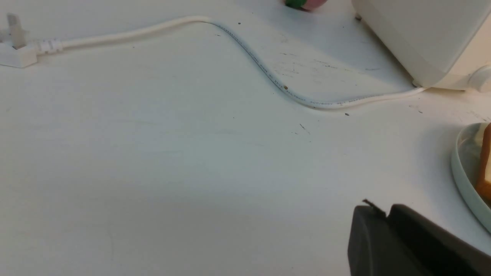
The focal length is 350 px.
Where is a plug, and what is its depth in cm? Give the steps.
Position in the image: (17, 52)
Edges: (18, 16), (18, 67)
Size in the image = 67 - 16 = 51 px
Real size ≈ 3.6 cm
Depth = focal length · real size / size in the image = 350 · 3.6 / 51 = 24.7 cm
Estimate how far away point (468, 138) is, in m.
0.349
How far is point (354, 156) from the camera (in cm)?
29.5
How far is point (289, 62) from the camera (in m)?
0.376
